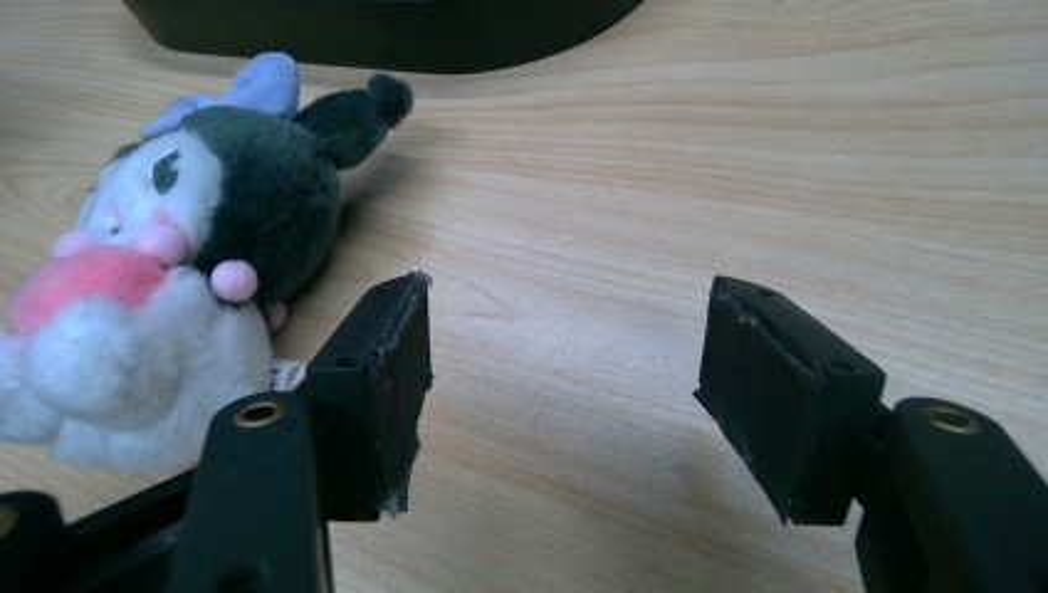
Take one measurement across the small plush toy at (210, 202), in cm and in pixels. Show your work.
True size ≈ 11.6 cm
Opposite edges: (78, 463), (284, 58)
Size in the image = √((284 − 78)² + (463 − 58)²) = 454 px
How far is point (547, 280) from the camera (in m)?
0.149
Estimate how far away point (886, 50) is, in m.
0.172
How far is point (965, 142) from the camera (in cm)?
14.7
